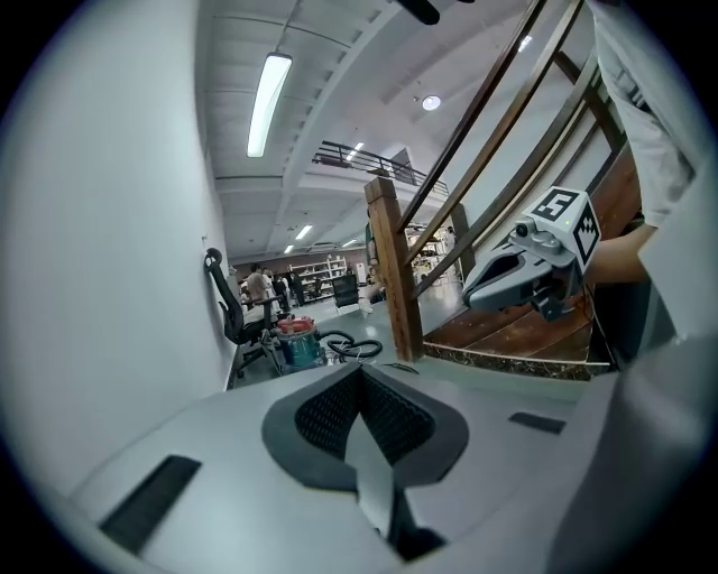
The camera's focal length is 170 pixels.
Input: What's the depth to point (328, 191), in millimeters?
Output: 3158 millimeters.
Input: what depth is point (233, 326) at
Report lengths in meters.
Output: 1.235 meters.
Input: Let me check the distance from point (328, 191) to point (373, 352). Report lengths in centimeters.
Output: 312.9 centimeters.
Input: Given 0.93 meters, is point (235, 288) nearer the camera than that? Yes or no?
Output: No.
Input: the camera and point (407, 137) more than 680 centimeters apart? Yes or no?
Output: No.
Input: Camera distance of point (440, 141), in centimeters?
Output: 401.6 centimeters.
